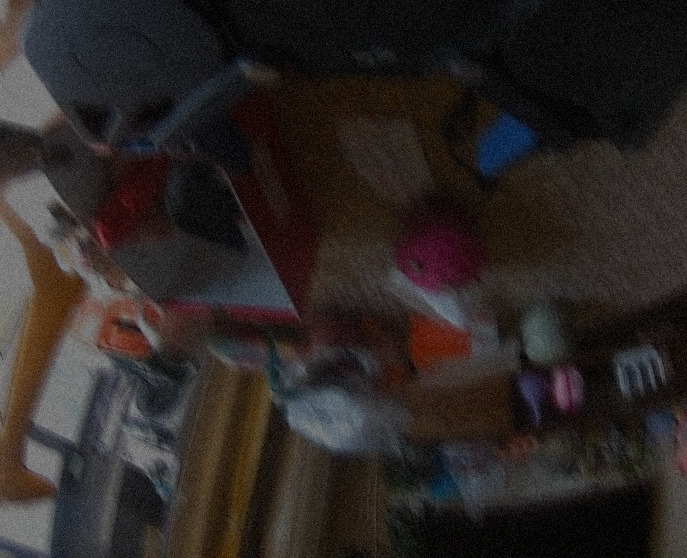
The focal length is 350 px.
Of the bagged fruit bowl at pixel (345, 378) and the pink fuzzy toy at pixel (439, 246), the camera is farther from the bagged fruit bowl.
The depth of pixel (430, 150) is 30.2 centimetres.
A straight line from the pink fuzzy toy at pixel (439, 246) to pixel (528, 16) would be 28.6 centimetres long.
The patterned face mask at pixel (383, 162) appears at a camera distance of 31.5 centimetres.
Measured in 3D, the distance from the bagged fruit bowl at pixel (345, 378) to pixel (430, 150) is 33.7 centimetres.
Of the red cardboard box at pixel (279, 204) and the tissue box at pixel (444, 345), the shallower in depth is the red cardboard box.
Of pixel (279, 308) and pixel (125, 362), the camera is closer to pixel (279, 308).
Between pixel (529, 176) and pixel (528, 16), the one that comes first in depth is pixel (528, 16).
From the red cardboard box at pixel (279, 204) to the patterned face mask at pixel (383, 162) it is 10.4 centimetres.
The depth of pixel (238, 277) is 42.1 centimetres.
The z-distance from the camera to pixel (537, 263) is 40.5 centimetres.
